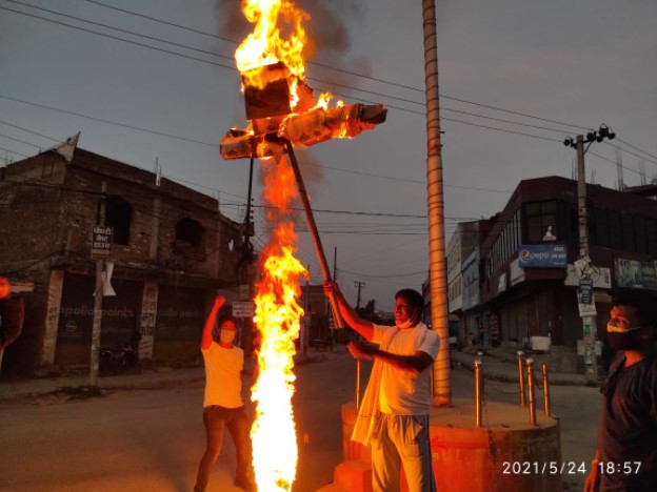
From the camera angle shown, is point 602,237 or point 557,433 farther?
point 602,237

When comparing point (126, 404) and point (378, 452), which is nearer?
point (378, 452)

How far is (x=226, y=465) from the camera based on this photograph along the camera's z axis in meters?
6.74

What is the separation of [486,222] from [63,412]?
4157 cm

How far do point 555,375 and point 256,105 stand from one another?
1925 cm

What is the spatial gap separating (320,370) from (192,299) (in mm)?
7636

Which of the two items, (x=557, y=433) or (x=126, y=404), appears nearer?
(x=557, y=433)

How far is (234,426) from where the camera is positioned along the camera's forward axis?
5430 mm

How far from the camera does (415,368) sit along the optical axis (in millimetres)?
3566

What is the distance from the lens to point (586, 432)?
9.23m

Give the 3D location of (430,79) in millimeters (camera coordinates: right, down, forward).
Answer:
(1603, -2633, 7562)

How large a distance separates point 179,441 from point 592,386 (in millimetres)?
15246

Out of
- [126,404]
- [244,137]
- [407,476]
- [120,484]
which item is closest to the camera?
[407,476]

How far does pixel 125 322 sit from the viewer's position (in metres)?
21.5

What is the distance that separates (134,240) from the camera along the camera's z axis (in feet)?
70.8

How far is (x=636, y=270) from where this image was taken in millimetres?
29062

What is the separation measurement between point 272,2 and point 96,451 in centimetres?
689

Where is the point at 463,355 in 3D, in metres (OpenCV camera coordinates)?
(10.20, 8.29, 36.12)

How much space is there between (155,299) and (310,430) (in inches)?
611

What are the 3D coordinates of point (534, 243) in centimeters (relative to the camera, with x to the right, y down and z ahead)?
(1178, -15, 2742)

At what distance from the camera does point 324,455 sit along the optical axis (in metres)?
7.43

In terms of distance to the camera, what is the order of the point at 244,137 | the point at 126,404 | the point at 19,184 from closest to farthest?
the point at 244,137 → the point at 126,404 → the point at 19,184

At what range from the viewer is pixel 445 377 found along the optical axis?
6.70 metres
